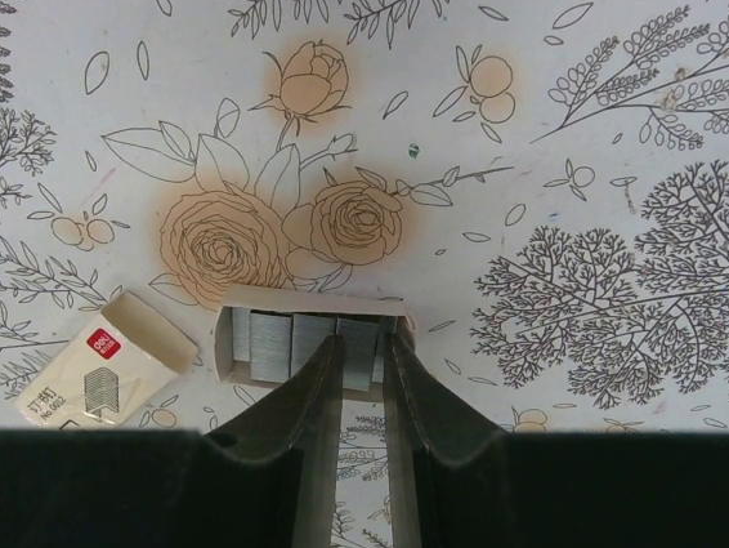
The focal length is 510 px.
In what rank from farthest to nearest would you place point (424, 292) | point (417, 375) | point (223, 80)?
point (424, 292) → point (223, 80) → point (417, 375)

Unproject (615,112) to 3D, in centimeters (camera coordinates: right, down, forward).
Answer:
(6.3, -4.0, 12.6)

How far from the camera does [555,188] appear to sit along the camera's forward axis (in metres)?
0.137

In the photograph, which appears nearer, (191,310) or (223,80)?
(223,80)

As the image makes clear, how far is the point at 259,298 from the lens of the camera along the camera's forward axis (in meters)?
0.152

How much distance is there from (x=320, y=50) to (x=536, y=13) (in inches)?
2.03

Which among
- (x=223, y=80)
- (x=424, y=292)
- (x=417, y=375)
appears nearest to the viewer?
(x=417, y=375)

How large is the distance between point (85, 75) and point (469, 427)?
127 mm

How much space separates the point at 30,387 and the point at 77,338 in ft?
0.096

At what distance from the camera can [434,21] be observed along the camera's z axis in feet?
0.391

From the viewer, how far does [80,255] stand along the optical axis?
0.156 m

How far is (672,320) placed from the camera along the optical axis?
154 mm

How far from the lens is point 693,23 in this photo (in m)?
0.116

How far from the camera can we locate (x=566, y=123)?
12.8cm

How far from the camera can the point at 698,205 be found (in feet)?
0.447

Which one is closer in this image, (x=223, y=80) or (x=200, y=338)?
(x=223, y=80)

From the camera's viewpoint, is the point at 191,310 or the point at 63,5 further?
the point at 191,310

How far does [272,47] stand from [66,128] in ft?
0.204

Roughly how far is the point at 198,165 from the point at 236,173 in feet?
0.034

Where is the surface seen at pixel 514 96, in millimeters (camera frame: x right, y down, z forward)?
(37, -44, 126)

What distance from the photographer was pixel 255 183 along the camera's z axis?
0.141m

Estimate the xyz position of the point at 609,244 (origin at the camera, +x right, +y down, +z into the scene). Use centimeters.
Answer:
(7.0, -0.8, 14.3)
